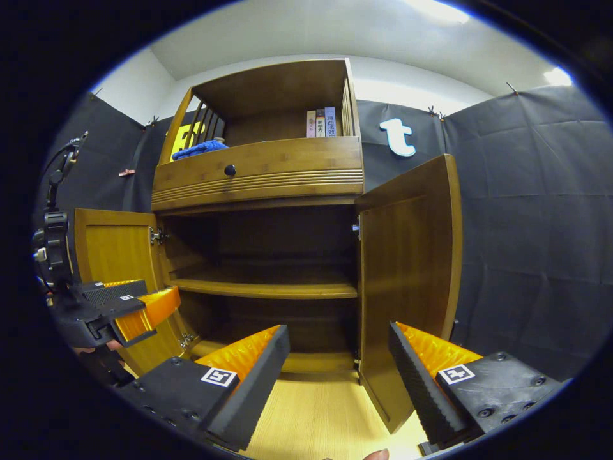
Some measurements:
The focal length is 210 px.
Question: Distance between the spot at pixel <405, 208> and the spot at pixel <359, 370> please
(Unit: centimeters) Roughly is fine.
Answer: about 48 centimeters

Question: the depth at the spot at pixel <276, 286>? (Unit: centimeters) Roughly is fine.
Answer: about 49 centimeters

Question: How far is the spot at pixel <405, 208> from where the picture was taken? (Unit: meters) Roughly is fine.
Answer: about 0.20 meters

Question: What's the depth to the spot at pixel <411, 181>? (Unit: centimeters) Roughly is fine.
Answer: about 18 centimeters

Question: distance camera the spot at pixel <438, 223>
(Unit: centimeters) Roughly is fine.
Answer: about 14 centimeters

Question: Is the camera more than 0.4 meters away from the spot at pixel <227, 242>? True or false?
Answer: true

